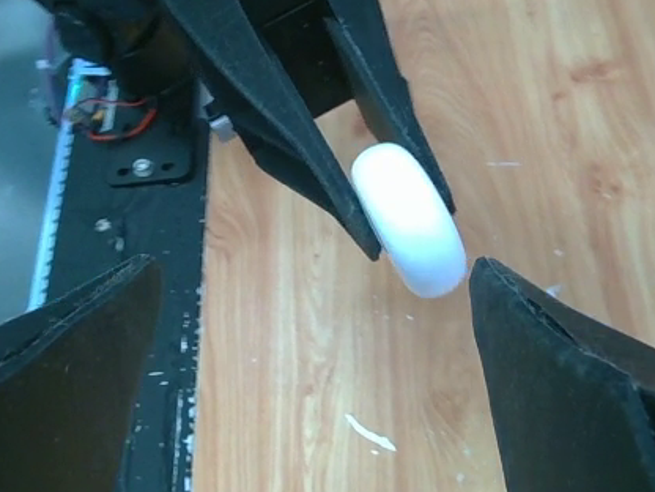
The range from the camera to the surface at (109,106) is 19.3 inches.
From the viewpoint of this photo, the surface at (225,57) is 7.4 inches away.
The estimated distance from the surface at (169,123) to the surface at (185,379) is 7.6 inches.
The camera is separated from the surface at (169,123) by 18.4 inches.
In terms of distance to the camera, between the surface at (624,221) and the surface at (611,443) the larger belongs to the surface at (624,221).
